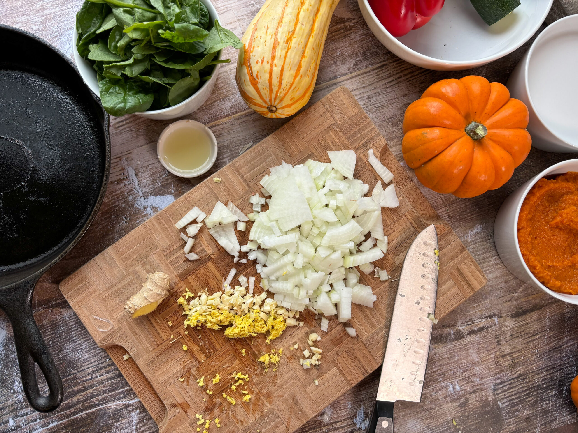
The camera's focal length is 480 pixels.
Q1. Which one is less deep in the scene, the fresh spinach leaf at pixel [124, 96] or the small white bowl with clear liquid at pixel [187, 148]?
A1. The fresh spinach leaf.

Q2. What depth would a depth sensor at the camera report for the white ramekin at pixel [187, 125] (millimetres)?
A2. 478mm.

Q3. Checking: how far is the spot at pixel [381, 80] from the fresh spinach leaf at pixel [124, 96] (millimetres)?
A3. 262mm.

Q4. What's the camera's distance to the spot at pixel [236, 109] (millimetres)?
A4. 503mm.

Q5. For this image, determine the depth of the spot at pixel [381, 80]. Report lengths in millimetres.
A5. 510mm.

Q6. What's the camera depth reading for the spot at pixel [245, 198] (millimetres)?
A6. 479mm.

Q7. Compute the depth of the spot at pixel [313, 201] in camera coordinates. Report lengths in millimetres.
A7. 465mm.

